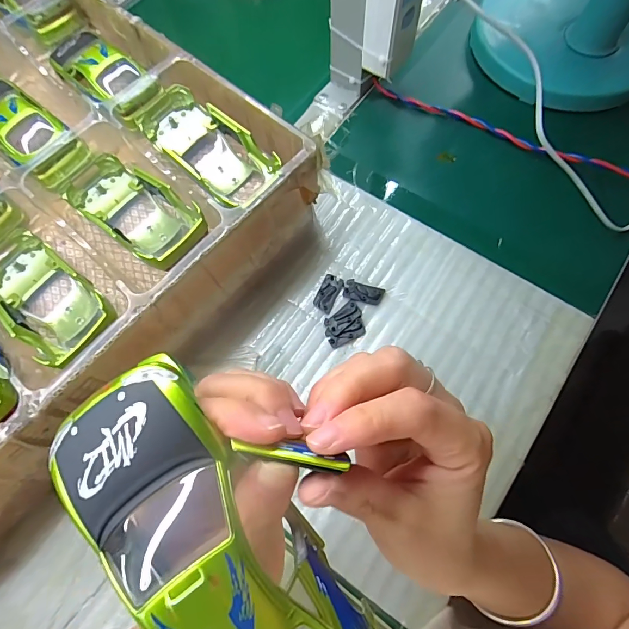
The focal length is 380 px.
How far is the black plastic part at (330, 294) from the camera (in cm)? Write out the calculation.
Edges: (336, 276), (319, 310)
True size ~ 3.3 cm
Apparent size = sqrt((336 - 319)**2 + (310 - 276)**2) = 38 px
Distance from the camera = focal length * true size / apparent size = 380 * 3.3 / 38 = 33.0 cm
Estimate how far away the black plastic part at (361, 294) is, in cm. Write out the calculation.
Edges: (343, 287), (382, 299)
True size ~ 3.5 cm
Apparent size = sqrt((382 - 343)**2 + (299 - 287)**2) = 41 px
Distance from the camera = focal length * true size / apparent size = 380 * 3.5 / 41 = 32.4 cm
